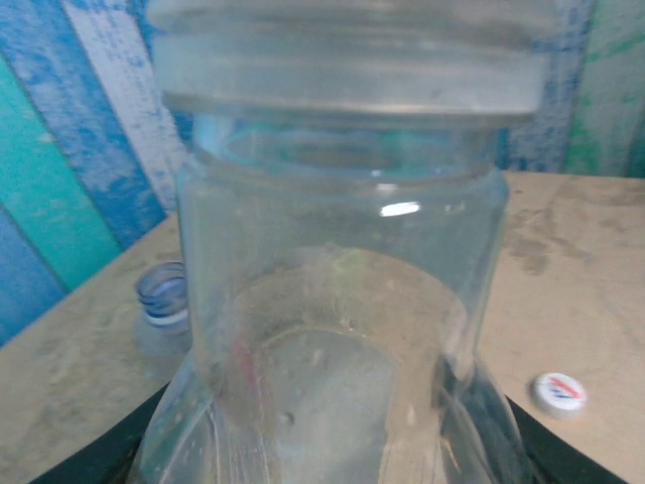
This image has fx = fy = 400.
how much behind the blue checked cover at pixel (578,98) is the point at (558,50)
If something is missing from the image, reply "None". None
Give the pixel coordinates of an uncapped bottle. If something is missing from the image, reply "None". (161,304)
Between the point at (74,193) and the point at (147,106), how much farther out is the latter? 8.0 cm
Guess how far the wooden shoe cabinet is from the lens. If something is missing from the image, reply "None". None
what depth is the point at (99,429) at 34.7 cm
